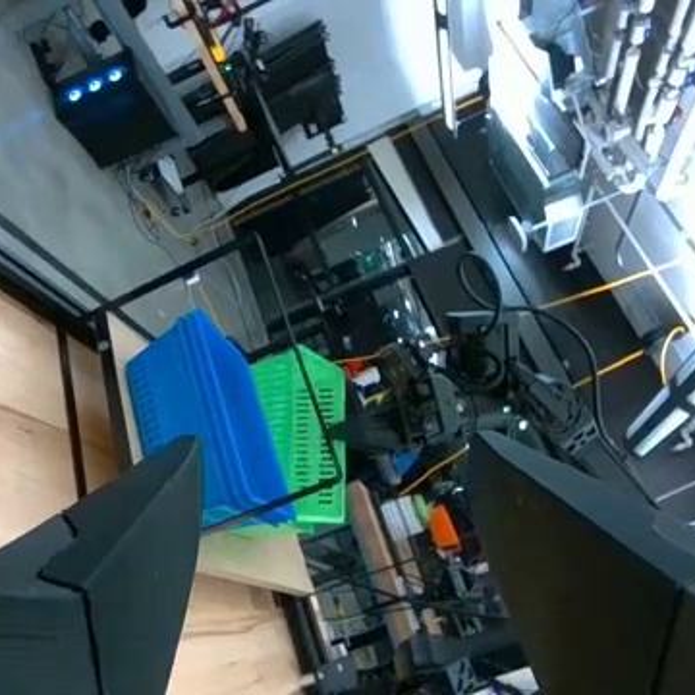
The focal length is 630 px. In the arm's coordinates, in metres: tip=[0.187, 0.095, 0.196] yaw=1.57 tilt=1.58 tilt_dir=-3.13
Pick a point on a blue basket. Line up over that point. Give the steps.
Blue basket: pixel (188, 375)
Where the gripper would land: left of the picture
Error right in the picture: about 0.070 m
Error up in the picture: about 0.318 m
Picture right, in the arm's axes = (cos(yaw), sin(yaw)) = (cos(1.57), sin(1.57)) = (0.001, 1.000)
Picture up, in the arm's axes = (-sin(yaw), cos(yaw)) = (-1.000, 0.001)
Move = error right * picture right + error up * picture up = 0.070 * (0.001, 1.000) + 0.318 * (-1.000, 0.001) = (-0.318, 0.070) m
Goal = tip + move = (0.187, 0.095) + (-0.318, 0.070) = (-0.131, 0.165) m
Distance to move = sqrt((-0.318)^2 + 0.070^2) = 0.326 m
Lined up already (within 0.02 m)? 0.326 >= 0.02, so no
